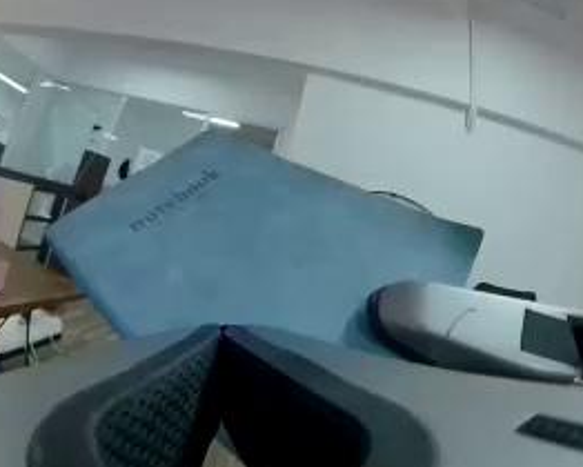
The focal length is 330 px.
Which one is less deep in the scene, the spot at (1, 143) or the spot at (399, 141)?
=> the spot at (399, 141)
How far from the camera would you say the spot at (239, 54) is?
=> about 191 cm
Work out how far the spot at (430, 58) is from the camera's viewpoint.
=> about 191 cm
